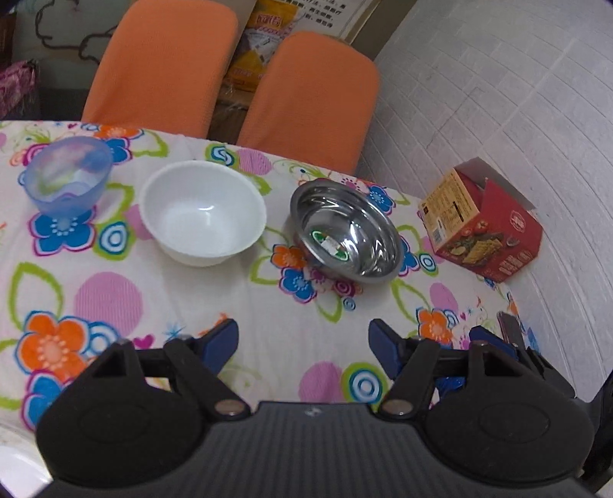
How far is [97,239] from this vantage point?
207mm

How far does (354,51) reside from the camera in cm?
69.0

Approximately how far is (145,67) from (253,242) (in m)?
0.675

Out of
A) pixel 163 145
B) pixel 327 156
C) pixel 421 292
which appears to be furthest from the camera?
pixel 327 156

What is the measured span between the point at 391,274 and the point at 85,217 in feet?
1.061

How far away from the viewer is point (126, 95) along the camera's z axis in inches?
21.48

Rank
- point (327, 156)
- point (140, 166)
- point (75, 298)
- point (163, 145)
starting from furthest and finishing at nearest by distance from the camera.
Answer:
point (327, 156) → point (163, 145) → point (140, 166) → point (75, 298)

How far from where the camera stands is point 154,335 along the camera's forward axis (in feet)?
0.630

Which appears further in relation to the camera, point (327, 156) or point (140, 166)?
point (327, 156)

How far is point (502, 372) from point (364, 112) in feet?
2.886

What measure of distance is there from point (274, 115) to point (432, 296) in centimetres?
63.4

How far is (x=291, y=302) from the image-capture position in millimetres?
273

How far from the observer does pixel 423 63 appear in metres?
0.803

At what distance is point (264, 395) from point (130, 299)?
135 mm

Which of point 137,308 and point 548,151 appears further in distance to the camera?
point 548,151

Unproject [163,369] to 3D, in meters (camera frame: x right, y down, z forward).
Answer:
(-0.054, 0.041, 0.085)

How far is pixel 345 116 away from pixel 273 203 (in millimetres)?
592

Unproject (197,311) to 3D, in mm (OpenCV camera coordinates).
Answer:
(-101, 48, 223)

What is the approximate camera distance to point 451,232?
426mm

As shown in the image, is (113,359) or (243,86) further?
(243,86)

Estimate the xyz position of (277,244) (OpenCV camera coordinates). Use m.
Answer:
(-0.042, -0.011, 0.310)

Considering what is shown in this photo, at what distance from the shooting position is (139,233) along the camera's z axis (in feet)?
0.764

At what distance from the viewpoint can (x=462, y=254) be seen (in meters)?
0.452
